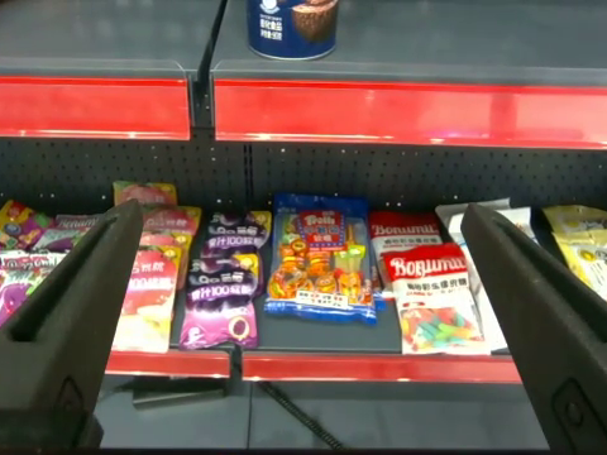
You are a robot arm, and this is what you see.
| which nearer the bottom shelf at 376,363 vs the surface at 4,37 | surface at 4,37 |
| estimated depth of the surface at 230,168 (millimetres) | 680 |
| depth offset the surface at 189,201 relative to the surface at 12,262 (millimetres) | 131 |
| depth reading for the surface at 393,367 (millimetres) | 562 |
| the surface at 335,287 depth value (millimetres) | 587 |
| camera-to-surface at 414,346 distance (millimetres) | 568 |
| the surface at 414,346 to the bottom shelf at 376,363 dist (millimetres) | 57 |
